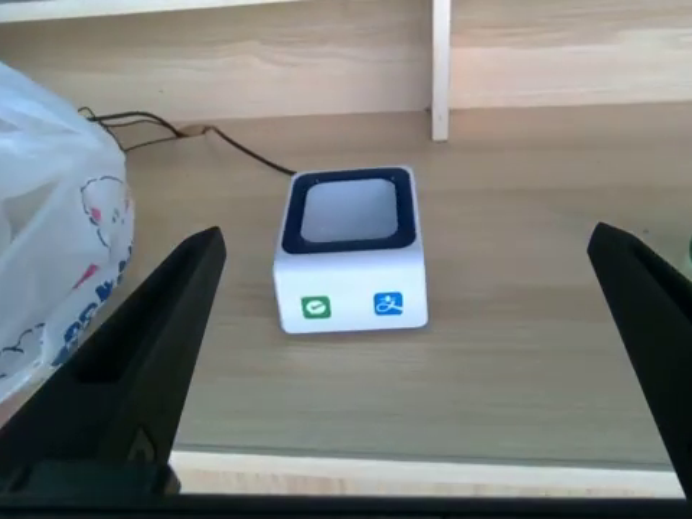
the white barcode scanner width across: 4 inches.
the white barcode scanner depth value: 11 inches.
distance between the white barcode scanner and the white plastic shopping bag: 8 inches.
